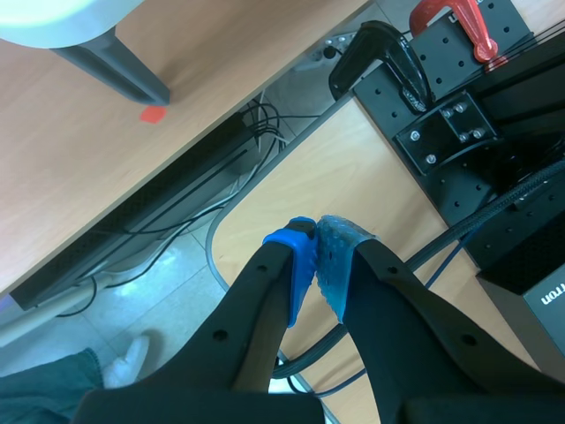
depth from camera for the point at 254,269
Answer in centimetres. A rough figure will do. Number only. 9
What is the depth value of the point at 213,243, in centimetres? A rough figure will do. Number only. 39
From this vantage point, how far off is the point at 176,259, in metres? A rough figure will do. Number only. 1.14
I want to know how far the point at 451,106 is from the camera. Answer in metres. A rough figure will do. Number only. 0.34
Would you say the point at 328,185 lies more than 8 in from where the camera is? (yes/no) yes
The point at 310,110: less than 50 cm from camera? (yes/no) no
